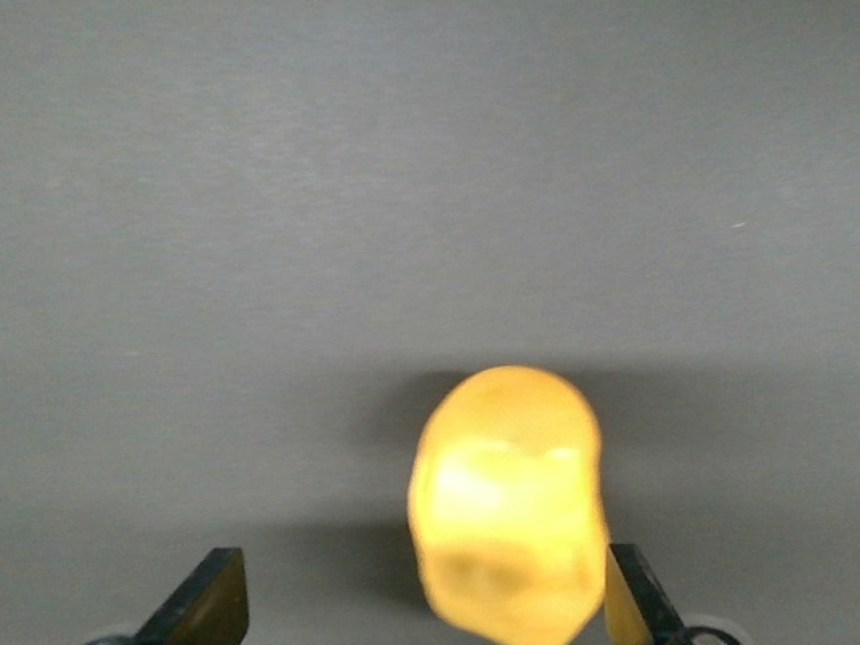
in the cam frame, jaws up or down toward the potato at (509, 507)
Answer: Up
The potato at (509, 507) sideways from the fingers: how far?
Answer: Right: 0.022 m
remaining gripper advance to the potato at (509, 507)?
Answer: About 0.007 m
